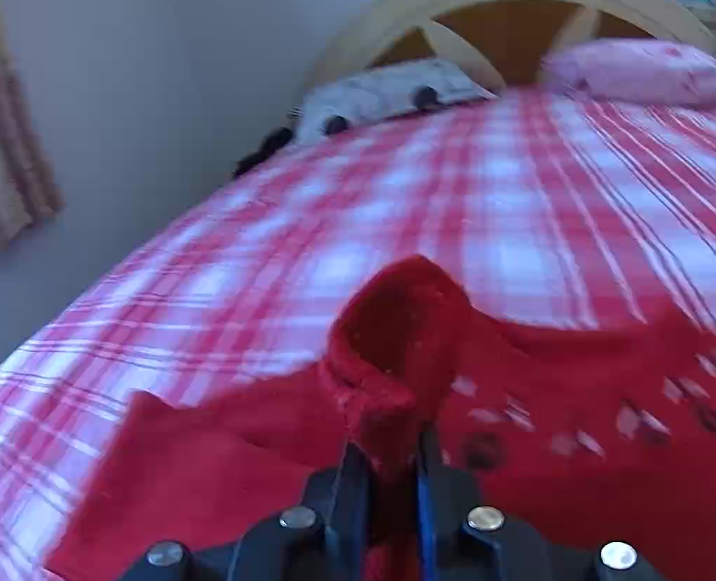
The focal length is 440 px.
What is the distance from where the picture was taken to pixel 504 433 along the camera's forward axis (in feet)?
0.677

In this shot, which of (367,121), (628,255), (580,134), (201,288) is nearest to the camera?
(628,255)

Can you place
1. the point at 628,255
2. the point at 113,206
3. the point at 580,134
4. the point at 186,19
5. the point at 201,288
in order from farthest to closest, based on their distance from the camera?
the point at 186,19 > the point at 113,206 > the point at 580,134 > the point at 201,288 > the point at 628,255

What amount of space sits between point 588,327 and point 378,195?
40.7 cm

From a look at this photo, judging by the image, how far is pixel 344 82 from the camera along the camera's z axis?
1255 mm

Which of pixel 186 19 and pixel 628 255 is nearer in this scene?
pixel 628 255

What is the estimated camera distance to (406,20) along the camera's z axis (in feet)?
4.660

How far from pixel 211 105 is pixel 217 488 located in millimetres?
2019

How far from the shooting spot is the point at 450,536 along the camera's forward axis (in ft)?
0.222

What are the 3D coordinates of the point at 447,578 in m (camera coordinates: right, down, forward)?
(0.014, 0.048, 0.059)

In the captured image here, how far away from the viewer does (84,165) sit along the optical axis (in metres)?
1.296

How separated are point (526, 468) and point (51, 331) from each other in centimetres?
64.3

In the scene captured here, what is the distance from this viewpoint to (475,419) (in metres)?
0.220

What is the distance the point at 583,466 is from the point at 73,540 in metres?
0.276

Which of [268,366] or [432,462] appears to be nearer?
[432,462]

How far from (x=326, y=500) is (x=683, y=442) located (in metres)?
0.188

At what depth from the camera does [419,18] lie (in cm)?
140.2

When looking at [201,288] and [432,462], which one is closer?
[432,462]

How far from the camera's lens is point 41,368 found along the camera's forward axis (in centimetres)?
42.9

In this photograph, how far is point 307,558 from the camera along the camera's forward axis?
6.7 centimetres

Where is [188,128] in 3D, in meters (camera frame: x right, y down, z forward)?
(-0.779, -0.748, 1.773)

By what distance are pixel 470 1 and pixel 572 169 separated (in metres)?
1.180

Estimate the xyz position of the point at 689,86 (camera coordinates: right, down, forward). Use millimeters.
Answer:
(896, -600, 839)
